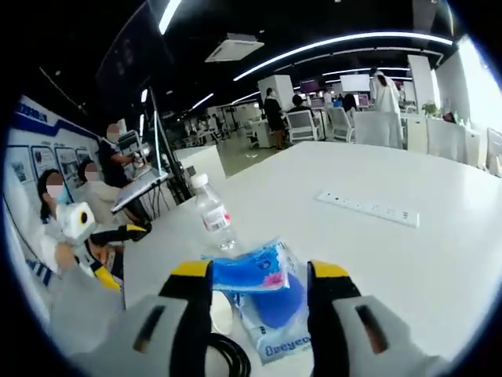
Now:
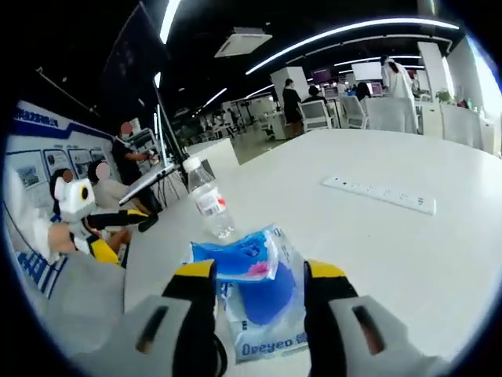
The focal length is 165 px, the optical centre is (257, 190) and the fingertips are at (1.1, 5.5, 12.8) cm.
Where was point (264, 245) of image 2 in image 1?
[276, 258]
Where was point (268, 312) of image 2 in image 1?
[283, 317]
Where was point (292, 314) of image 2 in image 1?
[303, 316]
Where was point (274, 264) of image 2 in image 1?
[287, 275]
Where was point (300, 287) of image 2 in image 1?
[305, 291]
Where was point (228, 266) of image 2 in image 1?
[243, 278]
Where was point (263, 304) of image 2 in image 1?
[278, 310]
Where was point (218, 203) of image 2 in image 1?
[224, 218]
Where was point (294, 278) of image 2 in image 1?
[302, 286]
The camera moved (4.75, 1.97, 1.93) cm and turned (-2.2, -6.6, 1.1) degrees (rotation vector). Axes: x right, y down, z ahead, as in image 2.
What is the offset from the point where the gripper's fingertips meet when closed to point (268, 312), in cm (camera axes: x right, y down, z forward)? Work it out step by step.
Match in image 1: (283, 317)
Lens distortion: too large to triangulate
Estimated depth ~ 16.2 cm
Right of the camera ~ 1.3 cm
Down from the camera ~ 15.2 cm
Offset = (right, down, depth) - fingertips = (1.3, 15.2, 16.2) - (1.1, 5.5, 12.8) = (0.2, 9.7, 3.4) cm
Between the fingers? no
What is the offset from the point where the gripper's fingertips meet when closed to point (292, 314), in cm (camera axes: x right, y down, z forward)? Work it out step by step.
Match in image 1: (303, 316)
Lens distortion: too large to triangulate
Estimated depth ~ 15.2 cm
Right of the camera ~ 4.1 cm
Down from the camera ~ 14.8 cm
Offset = (right, down, depth) - fingertips = (4.1, 14.8, 15.2) - (1.1, 5.5, 12.8) = (3.0, 9.3, 2.4) cm
Between the fingers? no
